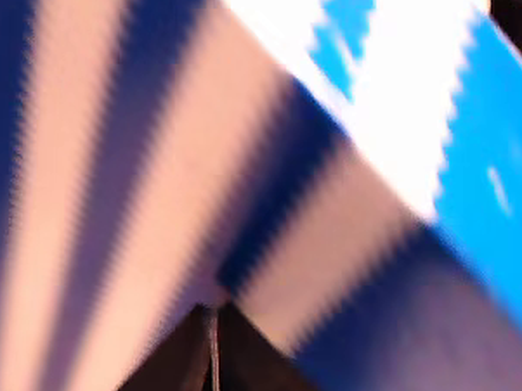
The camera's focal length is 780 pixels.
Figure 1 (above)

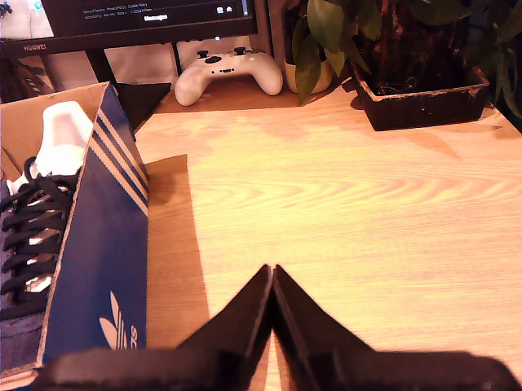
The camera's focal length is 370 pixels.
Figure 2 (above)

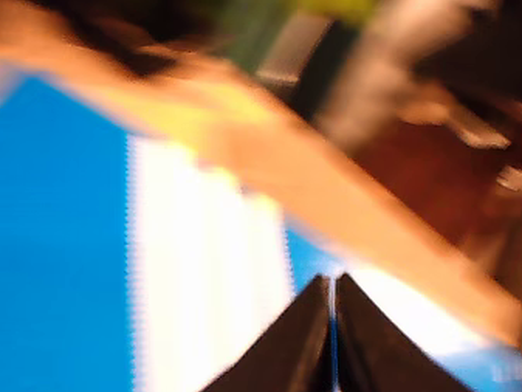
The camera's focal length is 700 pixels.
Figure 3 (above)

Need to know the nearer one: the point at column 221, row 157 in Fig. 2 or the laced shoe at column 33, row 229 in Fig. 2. the laced shoe at column 33, row 229 in Fig. 2
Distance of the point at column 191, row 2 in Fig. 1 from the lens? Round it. approx. 4 in
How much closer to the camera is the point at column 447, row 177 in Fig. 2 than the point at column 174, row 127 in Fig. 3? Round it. 11 in
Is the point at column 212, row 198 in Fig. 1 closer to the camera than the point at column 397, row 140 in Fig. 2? yes
